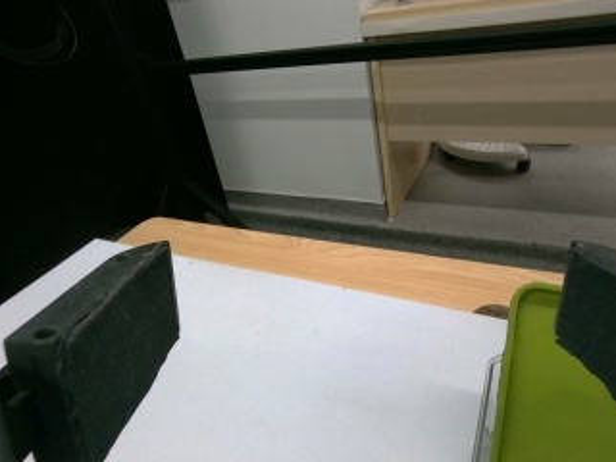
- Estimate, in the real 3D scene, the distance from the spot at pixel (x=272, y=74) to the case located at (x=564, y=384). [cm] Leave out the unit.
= 147
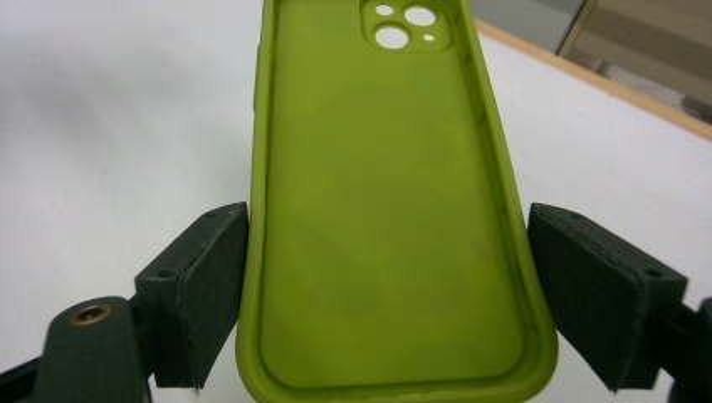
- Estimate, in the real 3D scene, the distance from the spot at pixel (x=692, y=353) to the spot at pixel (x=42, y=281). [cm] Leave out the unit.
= 20
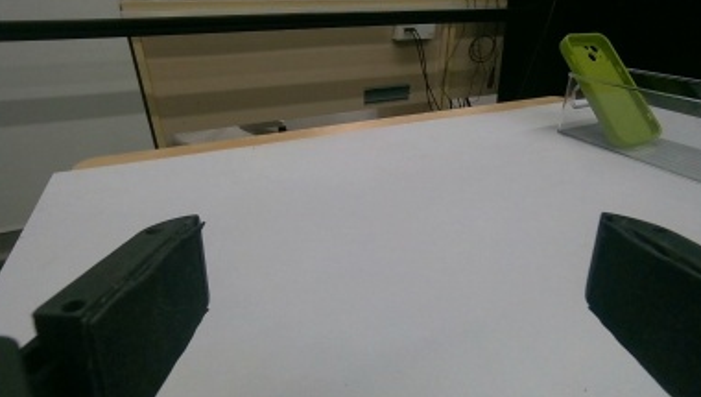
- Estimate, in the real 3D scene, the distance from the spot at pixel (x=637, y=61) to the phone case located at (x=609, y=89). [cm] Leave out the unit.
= 107
